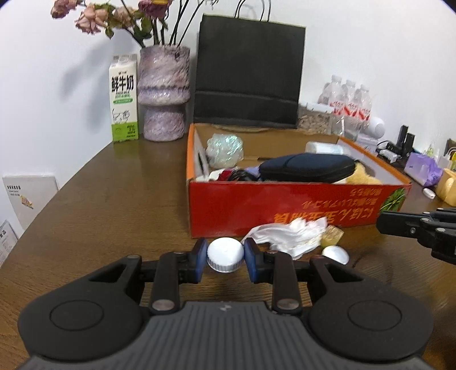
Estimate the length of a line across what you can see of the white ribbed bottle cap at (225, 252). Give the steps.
Actual size ≈ 2.4 cm
Opposite edges: (225, 237), (225, 273)
Apparent size = 273 - 237 = 36 px
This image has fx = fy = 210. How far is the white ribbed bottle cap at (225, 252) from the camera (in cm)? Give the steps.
Depth = focal length * actual size / apparent size = 210 * 2.4 / 36 = 14.0 cm
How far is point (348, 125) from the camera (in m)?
0.55
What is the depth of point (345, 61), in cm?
52.1
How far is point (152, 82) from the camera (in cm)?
42.5
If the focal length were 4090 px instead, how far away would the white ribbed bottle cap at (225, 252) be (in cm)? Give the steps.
Depth = focal length * actual size / apparent size = 4090 * 2.4 / 36 = 272.7 cm
